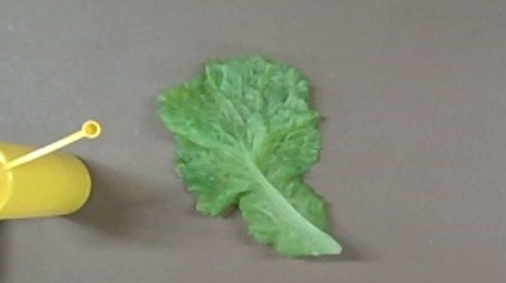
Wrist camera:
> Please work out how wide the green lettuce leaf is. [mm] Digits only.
106
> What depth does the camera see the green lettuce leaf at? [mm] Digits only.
544
